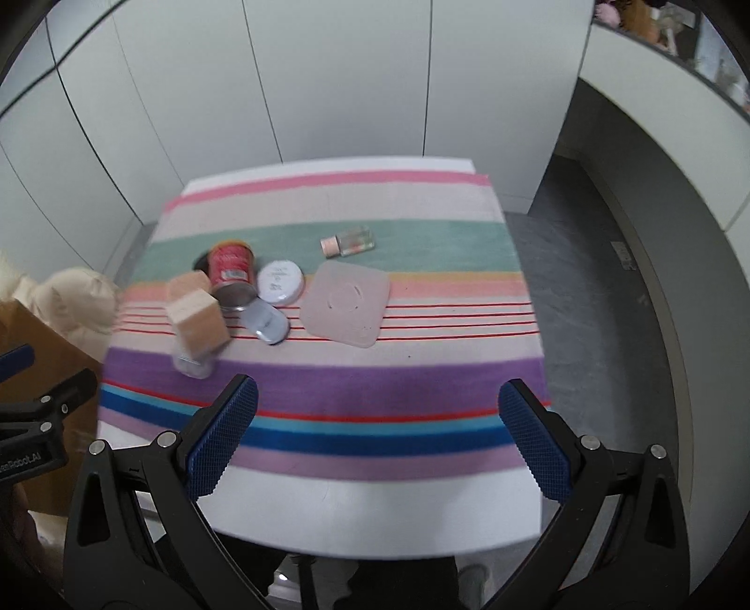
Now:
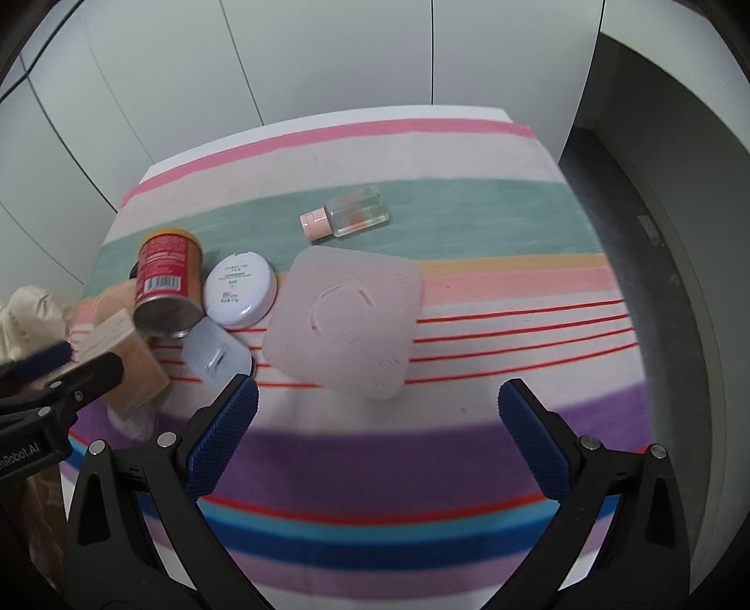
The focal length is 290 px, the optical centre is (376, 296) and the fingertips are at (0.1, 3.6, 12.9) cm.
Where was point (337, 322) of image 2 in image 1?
[342, 304]
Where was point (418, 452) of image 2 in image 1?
[383, 378]
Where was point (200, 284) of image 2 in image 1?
[254, 277]
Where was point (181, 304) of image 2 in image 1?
[245, 289]
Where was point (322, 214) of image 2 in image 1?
[334, 240]
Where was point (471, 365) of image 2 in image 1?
[416, 332]
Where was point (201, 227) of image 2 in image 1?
[248, 239]
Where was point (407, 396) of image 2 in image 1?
[377, 347]
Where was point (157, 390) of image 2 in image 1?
[218, 344]
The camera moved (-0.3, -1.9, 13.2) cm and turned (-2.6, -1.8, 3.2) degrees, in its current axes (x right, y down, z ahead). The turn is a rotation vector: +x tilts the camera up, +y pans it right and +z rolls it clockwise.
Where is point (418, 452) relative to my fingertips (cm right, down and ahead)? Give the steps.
In image 1: (383, 378)
Lens distortion: too large to triangulate
Estimated depth ~ 13.9 cm
Right of the camera ~ 2.3 cm
Down from the camera ~ 8.4 cm
Offset = (right, down, depth) - fingertips = (2.3, 8.4, 13.9) - (0.1, 3.6, 12.9) = (2.2, 4.8, 1.0) cm
Between the fingers? no
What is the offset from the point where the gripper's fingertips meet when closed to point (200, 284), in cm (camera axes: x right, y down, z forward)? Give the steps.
In image 1: (254, 277)
Lens distortion: too large to triangulate
Estimated depth ~ 18.1 cm
Right of the camera ~ -12.6 cm
Down from the camera ~ -0.9 cm
Offset = (right, down, depth) - fingertips = (-12.6, -0.9, 18.1) - (0.1, 3.6, 12.9) = (-12.7, -4.5, 5.2) cm
Between the fingers? no
